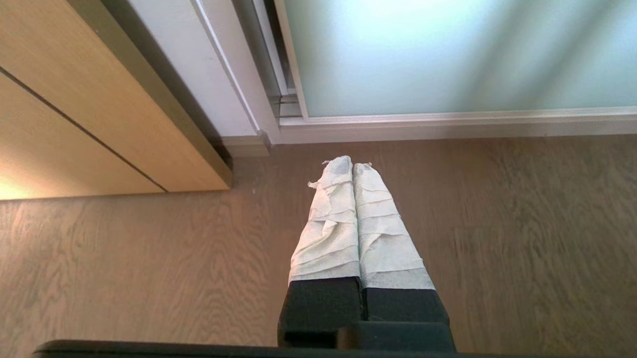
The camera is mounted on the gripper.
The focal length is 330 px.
Figure out whether pixel <536, 20> or pixel <293, 147> is nearer the camera.
1. pixel <536, 20> 2. pixel <293, 147>
Answer: 1. pixel <536, 20>
Judging from the image, how far is pixel <293, 147> from pixel <7, 316>?
1. 60.6 inches 2. 28.5 inches 3. 13.4 inches 4. 128.7 inches
Answer: 2. 28.5 inches
Depth of pixel <466, 175> from the viewer?
1. 50.7 inches 2. 28.7 inches
Answer: 2. 28.7 inches
What's the length of the vector from pixel <536, 20> to pixel <291, 204>?
1. 42.0 inches 2. 21.8 inches 3. 81.2 inches
Answer: 2. 21.8 inches
